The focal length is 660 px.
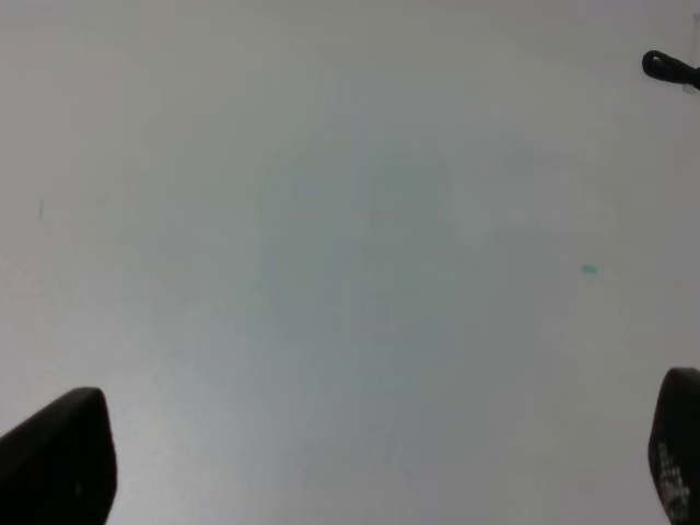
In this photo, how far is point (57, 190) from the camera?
36.6 centimetres

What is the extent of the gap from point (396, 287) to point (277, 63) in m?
0.169

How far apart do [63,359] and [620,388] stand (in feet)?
0.886

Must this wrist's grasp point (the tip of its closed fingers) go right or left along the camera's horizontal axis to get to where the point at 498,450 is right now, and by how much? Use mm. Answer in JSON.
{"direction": "right", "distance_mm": 63}

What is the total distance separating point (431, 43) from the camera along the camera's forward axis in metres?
0.431

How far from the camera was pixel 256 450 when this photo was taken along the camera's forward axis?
30.5 cm

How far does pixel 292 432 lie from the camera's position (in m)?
0.310

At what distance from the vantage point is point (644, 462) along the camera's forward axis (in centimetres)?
31.1

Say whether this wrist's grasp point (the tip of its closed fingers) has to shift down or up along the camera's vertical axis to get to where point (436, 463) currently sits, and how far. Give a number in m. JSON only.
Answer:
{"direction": "down", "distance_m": 0.061}

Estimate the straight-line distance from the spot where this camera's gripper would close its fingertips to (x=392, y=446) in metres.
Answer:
0.194

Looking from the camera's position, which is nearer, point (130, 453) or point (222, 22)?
point (130, 453)

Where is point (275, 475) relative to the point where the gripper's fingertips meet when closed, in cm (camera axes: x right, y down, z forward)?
(-4.0, 6.4, 17.7)

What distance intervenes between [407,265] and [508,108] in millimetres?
128

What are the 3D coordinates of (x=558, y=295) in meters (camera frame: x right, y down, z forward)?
(0.106, 0.016, 0.350)

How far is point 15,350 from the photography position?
322 millimetres

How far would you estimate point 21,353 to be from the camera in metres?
0.322

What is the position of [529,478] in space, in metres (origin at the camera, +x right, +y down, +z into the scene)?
(0.079, 0.097, 0.305)

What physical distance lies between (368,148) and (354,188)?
0.030 meters

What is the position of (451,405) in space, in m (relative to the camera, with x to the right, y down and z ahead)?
(0.046, 0.067, 0.320)

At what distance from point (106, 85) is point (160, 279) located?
0.452ft

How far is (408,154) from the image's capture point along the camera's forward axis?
38.8 cm

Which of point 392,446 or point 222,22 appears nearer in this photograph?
point 392,446

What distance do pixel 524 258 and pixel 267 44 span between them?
0.693ft

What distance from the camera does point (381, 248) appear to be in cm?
35.8
